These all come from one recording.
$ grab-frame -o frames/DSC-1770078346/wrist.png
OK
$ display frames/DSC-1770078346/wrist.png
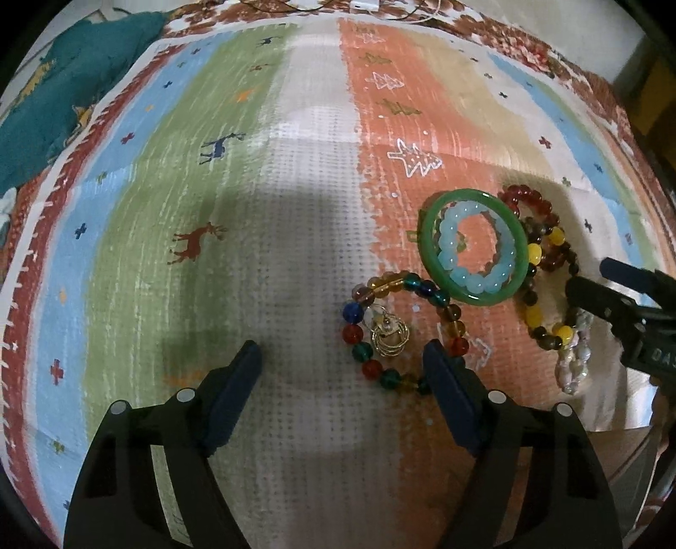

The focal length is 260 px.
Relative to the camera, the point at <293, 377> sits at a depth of 110 millimetres.
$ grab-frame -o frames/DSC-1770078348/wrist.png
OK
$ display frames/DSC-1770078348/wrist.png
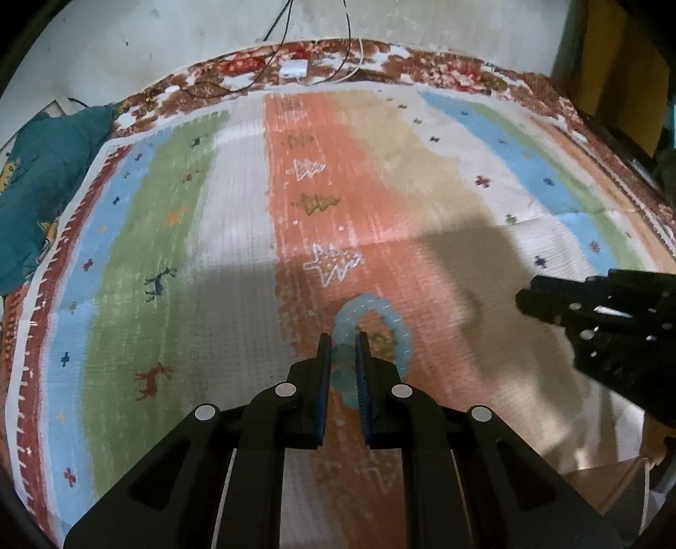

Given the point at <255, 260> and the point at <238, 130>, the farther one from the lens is the point at <238, 130>.
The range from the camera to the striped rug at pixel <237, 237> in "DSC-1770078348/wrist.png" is 202 millimetres.
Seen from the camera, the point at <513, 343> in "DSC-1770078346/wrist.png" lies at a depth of 125 millimetres.
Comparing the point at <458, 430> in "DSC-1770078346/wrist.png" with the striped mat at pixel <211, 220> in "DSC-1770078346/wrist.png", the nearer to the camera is the point at <458, 430> in "DSC-1770078346/wrist.png".
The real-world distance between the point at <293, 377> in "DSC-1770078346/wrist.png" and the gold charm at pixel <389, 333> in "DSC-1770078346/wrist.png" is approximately 50 millimetres.
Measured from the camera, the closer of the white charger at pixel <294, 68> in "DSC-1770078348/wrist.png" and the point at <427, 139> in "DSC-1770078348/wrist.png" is the point at <427, 139> in "DSC-1770078348/wrist.png".
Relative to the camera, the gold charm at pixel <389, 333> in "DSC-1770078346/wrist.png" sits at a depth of 123 millimetres.
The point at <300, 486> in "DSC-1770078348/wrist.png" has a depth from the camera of 106 millimetres.
